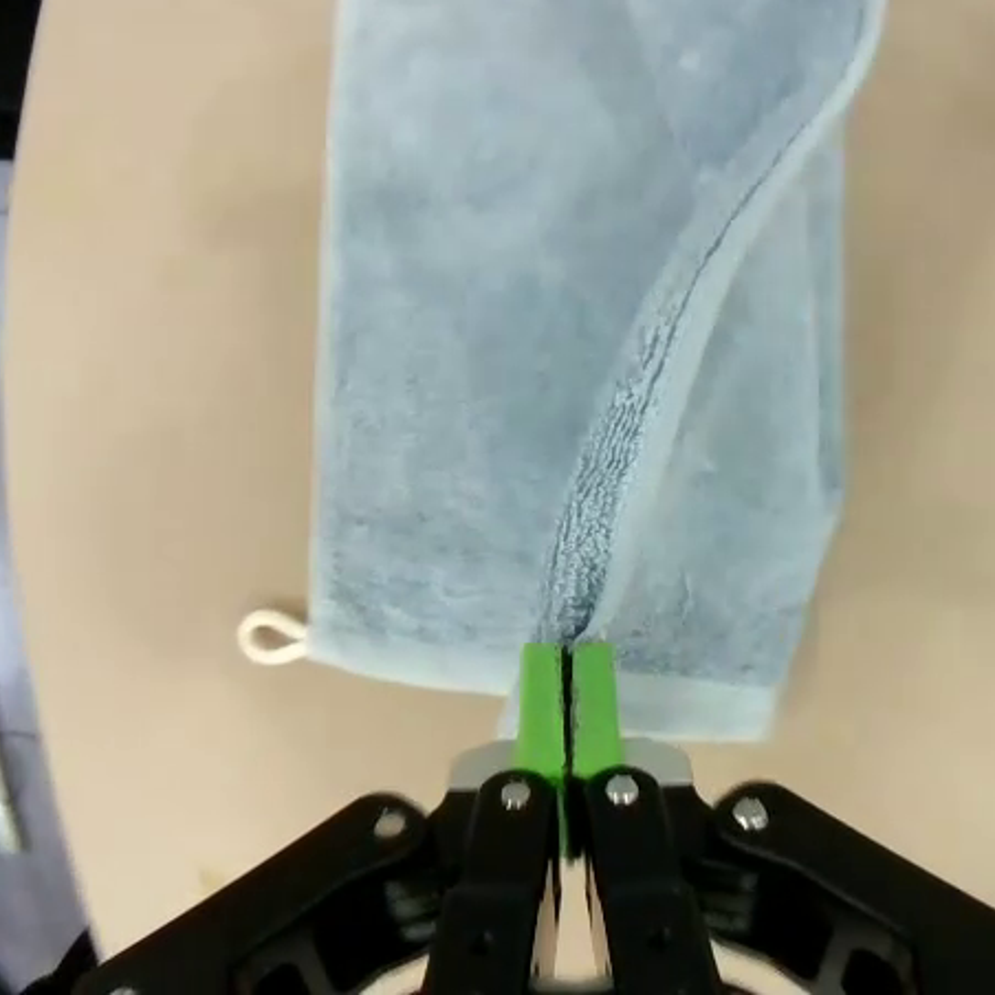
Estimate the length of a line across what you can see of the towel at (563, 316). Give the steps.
Physical span ~ 18.2 cm
Edges: (322, 292), (839, 345)
Span in pixels = sqrt((839 - 322)**2 + (345 - 292)**2) = 520 px
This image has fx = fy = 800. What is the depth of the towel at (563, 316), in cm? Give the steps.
Distance from the camera = focal length * physical span / span in pixels = 800 * 18.2 / 520 = 28.0 cm
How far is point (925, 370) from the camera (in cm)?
25.2
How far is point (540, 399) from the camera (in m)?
0.271
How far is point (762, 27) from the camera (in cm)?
23.8
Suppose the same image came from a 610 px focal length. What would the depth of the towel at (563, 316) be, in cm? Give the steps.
Distance from the camera = focal length * physical span / span in pixels = 610 * 18.2 / 520 = 21.4 cm
